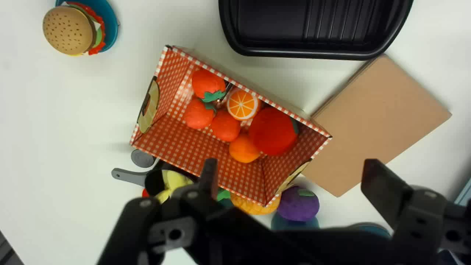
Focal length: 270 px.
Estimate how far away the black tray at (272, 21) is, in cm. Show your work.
Physical size ≈ 25.1 cm
Edges: (222, 30), (400, 30)
Size in pixels = 400 − 222 = 178 px
Depth = focal length × physical size / size in pixels = 270 × 25.1 / 178 = 38.1 cm
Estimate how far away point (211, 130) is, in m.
0.52
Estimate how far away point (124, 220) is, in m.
0.10
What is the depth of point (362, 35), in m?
0.41
